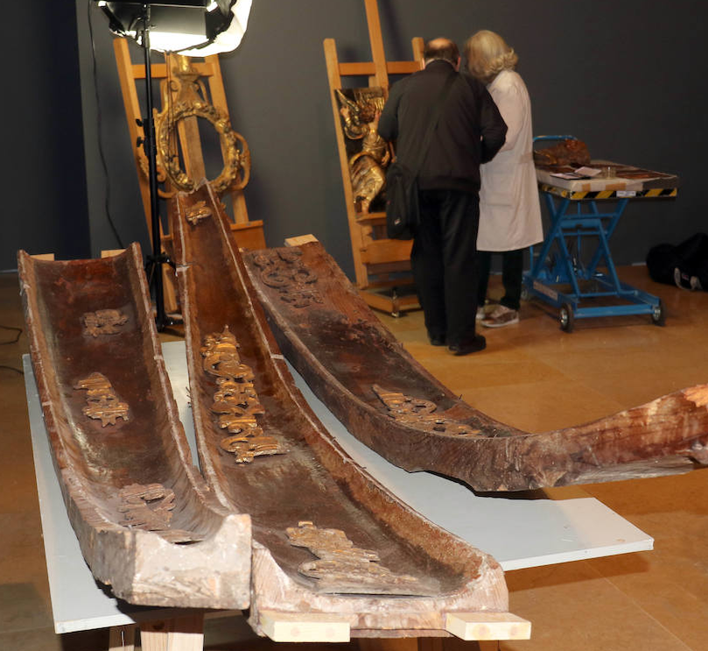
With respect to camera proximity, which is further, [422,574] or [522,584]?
[522,584]

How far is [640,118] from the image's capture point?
7.87 metres

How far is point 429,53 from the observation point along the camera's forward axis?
5347 millimetres

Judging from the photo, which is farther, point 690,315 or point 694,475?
point 690,315

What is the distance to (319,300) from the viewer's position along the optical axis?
12.2 ft

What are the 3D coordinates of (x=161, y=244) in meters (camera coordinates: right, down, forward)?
(-1.23, -0.51, 6.29)

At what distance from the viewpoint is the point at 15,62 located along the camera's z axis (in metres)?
7.46

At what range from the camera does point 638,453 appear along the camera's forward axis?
6.13 feet

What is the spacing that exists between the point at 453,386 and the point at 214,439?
256cm

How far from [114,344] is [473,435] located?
1.34 metres

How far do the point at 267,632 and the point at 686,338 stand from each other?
4871 millimetres

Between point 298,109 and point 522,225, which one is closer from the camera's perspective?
point 522,225

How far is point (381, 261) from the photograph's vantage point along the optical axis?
21.1 ft

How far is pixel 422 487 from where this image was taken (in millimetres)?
2551

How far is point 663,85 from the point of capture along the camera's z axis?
7.89m

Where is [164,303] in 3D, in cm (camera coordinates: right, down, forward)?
(-122, -14, 638)

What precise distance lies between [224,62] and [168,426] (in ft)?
15.2

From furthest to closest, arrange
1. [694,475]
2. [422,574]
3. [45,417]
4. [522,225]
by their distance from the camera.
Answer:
1. [522,225]
2. [694,475]
3. [45,417]
4. [422,574]

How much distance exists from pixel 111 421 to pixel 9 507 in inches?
49.0

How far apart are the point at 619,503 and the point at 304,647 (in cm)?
151

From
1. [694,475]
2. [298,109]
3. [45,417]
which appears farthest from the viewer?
[298,109]

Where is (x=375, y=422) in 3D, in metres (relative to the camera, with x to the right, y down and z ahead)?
(0.06, 0.27, 2.76)

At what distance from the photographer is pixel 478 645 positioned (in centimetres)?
210
